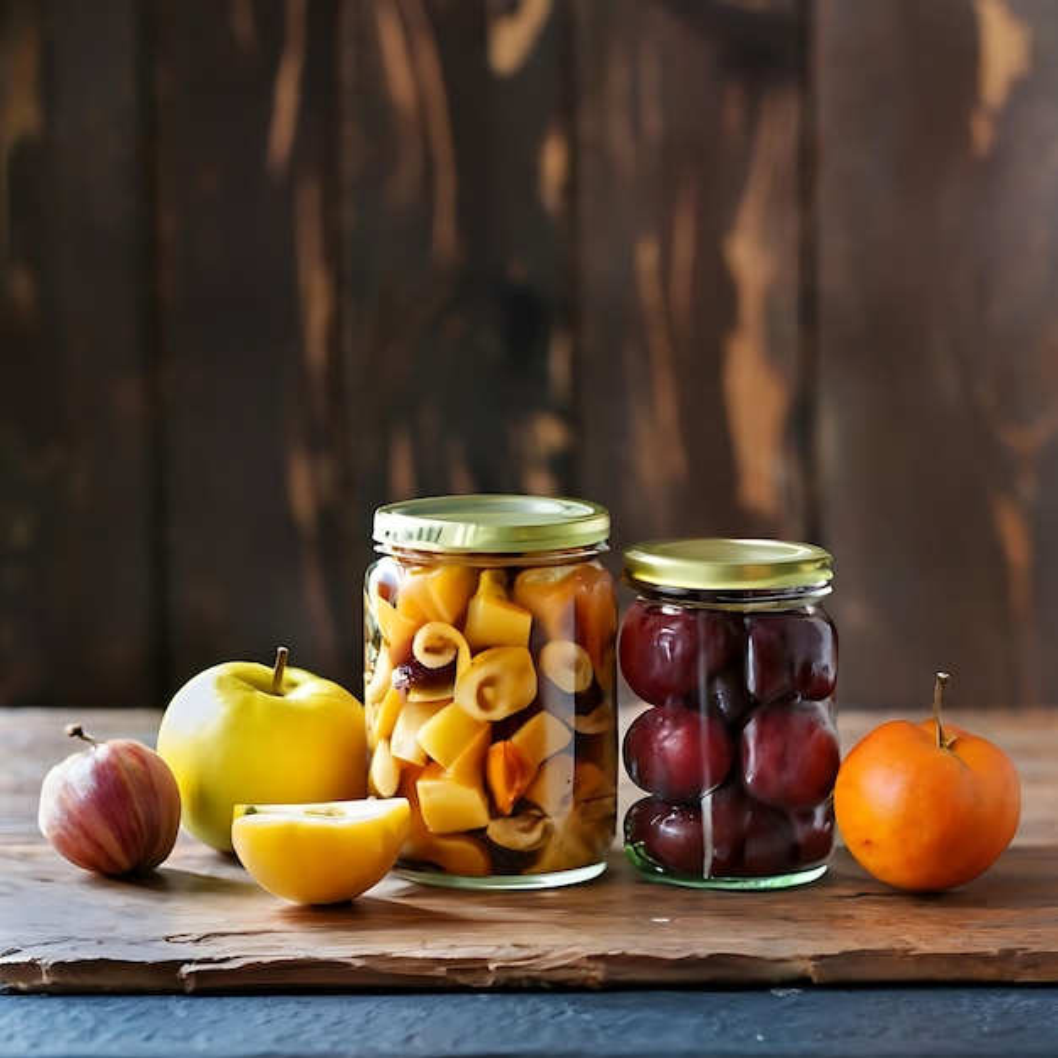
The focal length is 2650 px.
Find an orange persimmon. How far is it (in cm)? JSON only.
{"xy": [927, 803], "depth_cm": 90.2}
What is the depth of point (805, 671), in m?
0.911
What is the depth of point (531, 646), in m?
0.915
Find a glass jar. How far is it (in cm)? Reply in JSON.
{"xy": [496, 688], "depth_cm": 90.9}
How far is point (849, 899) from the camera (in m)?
0.920
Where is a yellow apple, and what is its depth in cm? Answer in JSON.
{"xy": [261, 742], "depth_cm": 95.6}
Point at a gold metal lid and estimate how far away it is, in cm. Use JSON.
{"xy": [490, 524], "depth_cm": 92.4}
